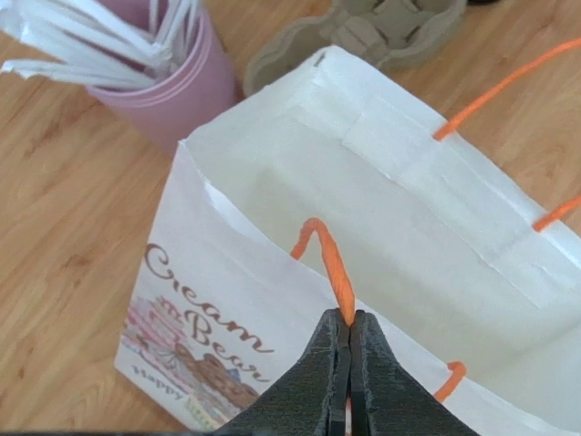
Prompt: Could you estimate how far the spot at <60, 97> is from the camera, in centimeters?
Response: I'd estimate 61.9 centimeters.

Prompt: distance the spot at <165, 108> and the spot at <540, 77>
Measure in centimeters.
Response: My estimate is 35.1 centimeters.

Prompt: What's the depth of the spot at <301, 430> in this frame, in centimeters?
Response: Around 7.5 centimeters.

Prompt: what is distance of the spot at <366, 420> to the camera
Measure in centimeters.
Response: The spot at <366, 420> sits about 8.0 centimeters away.

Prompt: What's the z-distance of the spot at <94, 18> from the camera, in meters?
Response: I'd say 0.461 meters.

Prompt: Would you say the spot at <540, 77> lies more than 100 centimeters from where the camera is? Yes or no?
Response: no

